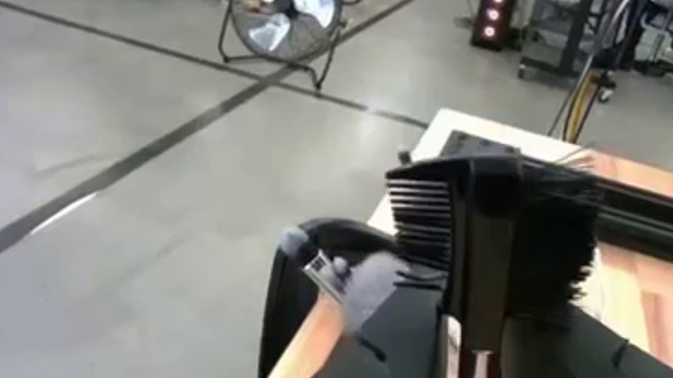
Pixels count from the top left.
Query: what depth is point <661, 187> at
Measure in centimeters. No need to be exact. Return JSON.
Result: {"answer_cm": 50}
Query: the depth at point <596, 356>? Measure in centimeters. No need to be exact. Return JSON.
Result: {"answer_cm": 7}
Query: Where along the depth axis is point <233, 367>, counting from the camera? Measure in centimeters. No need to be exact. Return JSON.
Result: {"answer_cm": 138}
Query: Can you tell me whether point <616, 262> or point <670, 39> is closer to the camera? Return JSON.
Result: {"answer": "point <616, 262>"}
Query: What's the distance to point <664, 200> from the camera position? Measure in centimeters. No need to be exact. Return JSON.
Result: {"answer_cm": 45}
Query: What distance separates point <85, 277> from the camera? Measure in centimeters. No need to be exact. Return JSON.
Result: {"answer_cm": 158}
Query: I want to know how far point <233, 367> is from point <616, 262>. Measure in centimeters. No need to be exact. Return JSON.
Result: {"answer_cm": 113}
